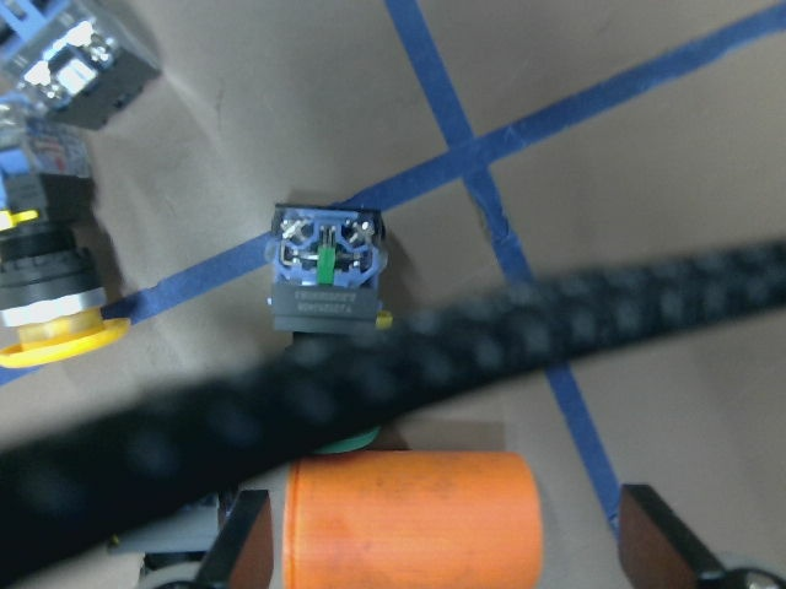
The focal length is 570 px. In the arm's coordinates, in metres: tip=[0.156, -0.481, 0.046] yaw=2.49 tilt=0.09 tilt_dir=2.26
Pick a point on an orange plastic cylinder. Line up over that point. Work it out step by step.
Orange plastic cylinder: pixel (381, 520)
Spot straight below the gripper: (416, 425)
Gap right in the image ~ -0.017 m
Gap up in the image ~ -0.018 m
Image right, in the arm's axes = (cos(yaw), sin(yaw)) = (cos(2.49), sin(2.49)) = (-0.795, 0.606)
Image up, in the arm's axes = (-sin(yaw), cos(yaw)) = (-0.606, -0.795)
Move = gap right * image right + gap up * image up = -0.017 * (-0.795, 0.606) + (-0.018) * (-0.606, -0.795) = (0.024, 0.004) m
New position = tip + move = (0.156, -0.481) + (0.024, 0.004) = (0.180, -0.477) m
Length of the move = sqrt(0.024**2 + 0.004**2) = 0.024 m
Lined up already (within 0.02 m)? 0.024 >= 0.02, so no
